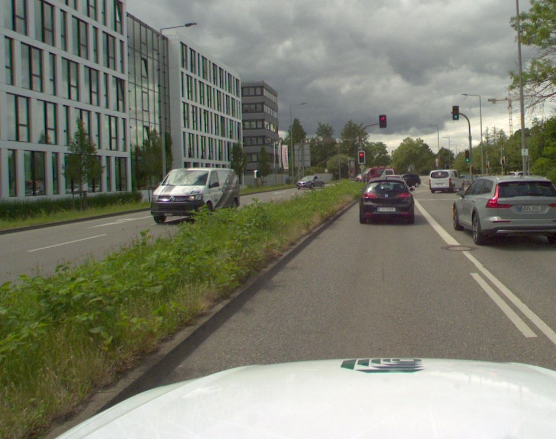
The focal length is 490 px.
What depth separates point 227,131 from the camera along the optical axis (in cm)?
7649

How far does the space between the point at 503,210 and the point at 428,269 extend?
2.47 meters

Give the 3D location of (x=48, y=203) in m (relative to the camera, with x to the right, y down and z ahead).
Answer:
(-14.56, -1.22, 36.19)

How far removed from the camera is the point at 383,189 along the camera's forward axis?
49.7 ft

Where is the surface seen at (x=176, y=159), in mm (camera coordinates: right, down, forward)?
(-11065, -7000, 59978)

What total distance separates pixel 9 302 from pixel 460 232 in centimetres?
1028

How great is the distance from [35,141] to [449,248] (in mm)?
33757

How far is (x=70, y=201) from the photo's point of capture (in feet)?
126

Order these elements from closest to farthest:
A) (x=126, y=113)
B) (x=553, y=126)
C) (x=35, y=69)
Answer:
(x=553, y=126)
(x=35, y=69)
(x=126, y=113)

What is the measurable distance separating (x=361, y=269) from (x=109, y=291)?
4.28m

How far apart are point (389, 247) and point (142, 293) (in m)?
5.96

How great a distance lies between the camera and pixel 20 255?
39.7 feet

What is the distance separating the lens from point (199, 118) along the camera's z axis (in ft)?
216

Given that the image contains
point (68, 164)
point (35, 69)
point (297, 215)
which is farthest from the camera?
point (35, 69)

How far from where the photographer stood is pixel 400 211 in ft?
46.9

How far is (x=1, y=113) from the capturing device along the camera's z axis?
33.8 meters

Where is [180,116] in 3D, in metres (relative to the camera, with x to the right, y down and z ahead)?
(-10.72, -11.90, 59.54)

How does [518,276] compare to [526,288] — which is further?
[518,276]

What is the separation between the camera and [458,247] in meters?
9.72

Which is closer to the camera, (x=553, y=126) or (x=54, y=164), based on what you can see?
(x=553, y=126)

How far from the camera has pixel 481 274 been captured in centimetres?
708

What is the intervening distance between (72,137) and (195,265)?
121 feet

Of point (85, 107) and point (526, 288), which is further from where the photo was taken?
point (85, 107)
